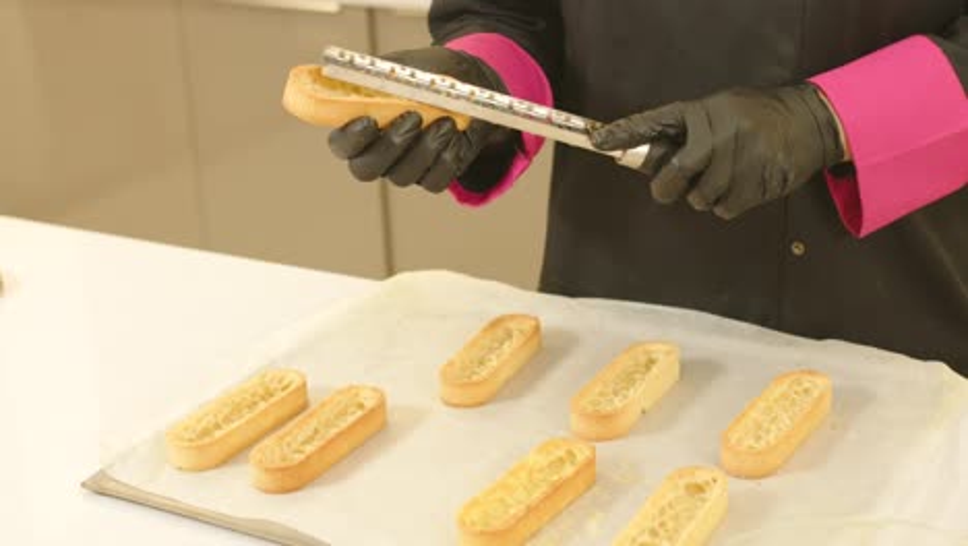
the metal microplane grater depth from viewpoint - 1.3 m
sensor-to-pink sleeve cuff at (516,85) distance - 1.5 m
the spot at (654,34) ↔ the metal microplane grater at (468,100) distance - 0.2 m
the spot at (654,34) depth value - 1.5 m
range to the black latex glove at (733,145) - 1.3 m
